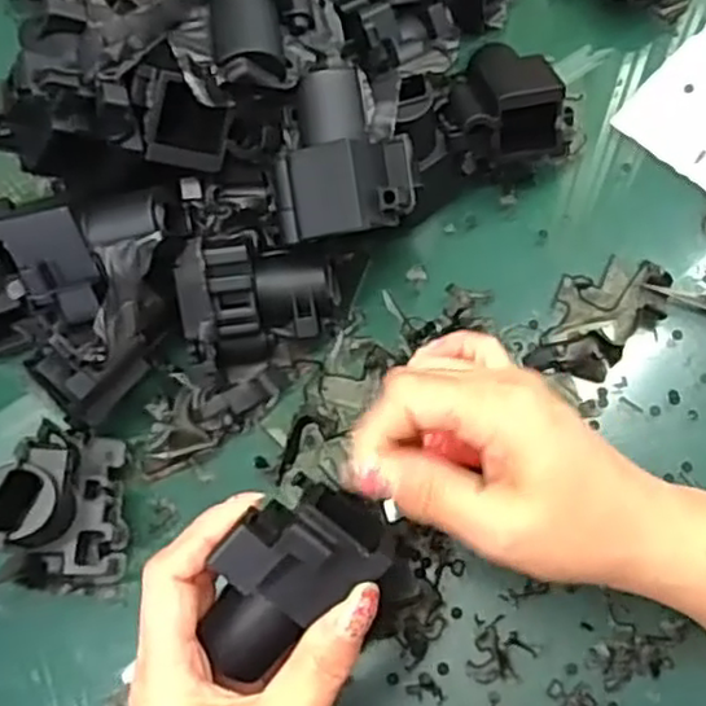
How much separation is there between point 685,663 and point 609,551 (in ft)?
0.40

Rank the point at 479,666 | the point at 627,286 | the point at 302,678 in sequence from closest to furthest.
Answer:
1. the point at 302,678
2. the point at 479,666
3. the point at 627,286

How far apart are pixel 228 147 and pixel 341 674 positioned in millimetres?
222

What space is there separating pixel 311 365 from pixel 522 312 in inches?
4.27

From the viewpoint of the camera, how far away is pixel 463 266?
1.389 ft

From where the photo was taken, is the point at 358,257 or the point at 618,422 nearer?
the point at 618,422

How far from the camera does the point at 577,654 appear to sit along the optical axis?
35.5cm

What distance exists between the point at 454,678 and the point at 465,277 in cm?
19.2

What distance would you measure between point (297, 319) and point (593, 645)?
7.82 inches

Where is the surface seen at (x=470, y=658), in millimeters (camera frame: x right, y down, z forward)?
(53, 135, 359)

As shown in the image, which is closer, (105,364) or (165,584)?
(165,584)

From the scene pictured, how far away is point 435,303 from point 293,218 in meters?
0.09

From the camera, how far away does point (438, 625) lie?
1.199ft

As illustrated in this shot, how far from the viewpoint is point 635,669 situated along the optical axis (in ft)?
1.15

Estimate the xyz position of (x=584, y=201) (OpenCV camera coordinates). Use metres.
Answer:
(0.124, -0.080, 0.426)

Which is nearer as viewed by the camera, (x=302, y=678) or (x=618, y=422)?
(x=302, y=678)

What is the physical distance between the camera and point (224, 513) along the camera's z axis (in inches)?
11.62

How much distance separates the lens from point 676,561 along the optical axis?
10.83 inches

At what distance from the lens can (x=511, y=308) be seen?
410mm

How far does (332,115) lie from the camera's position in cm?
36.3

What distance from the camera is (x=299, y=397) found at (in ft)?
1.33

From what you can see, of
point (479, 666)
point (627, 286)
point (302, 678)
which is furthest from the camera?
point (627, 286)

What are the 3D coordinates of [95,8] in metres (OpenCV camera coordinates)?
(-0.104, -0.141, 0.351)
